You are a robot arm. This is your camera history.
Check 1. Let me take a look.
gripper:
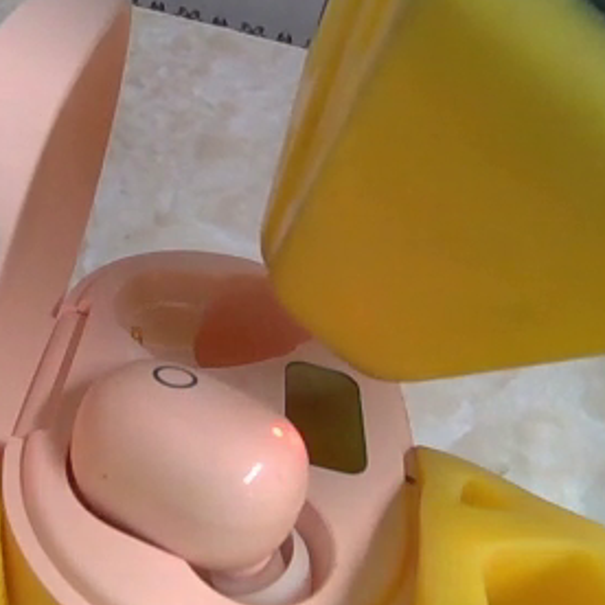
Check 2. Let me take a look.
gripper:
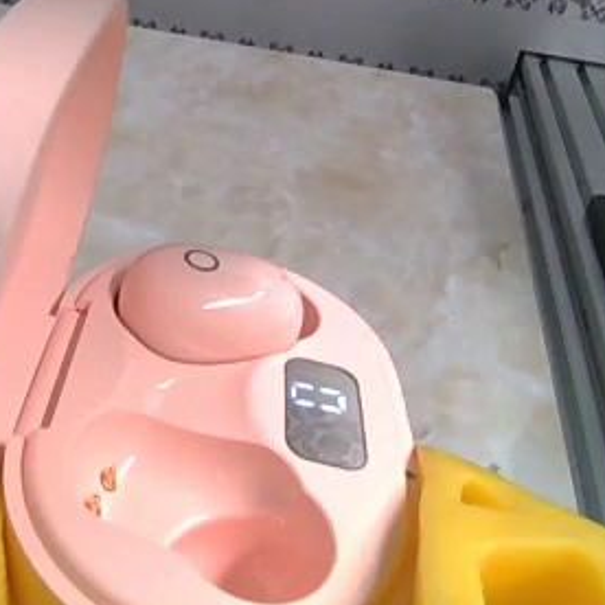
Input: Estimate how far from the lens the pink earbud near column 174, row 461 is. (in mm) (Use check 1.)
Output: 70 mm.
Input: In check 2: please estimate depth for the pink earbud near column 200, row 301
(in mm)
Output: 94 mm.
